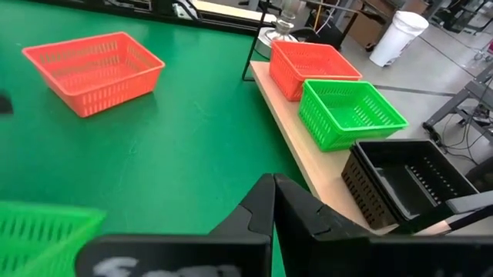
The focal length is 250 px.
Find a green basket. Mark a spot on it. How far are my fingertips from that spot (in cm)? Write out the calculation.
Where the fingertips would meet: at (270, 183), depth ≈ 10.9 cm
Green basket: at (348, 114), depth ≈ 46.5 cm
Ahead = object depth − fingertip depth = 46.5 − 10.9 = 35.6 cm
Right of the fingertips ≈ 18.0 cm
Down from the fingertips ≈ -6.8 cm
Total distance = √(ahead² + right² + down²) = √(35.6² + 18.0² + (-6.8)²) = 40.5 cm
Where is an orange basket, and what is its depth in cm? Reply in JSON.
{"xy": [100, 69], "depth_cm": 42.9}
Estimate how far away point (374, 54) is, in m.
2.926
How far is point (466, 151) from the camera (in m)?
2.220
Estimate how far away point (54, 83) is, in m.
0.325
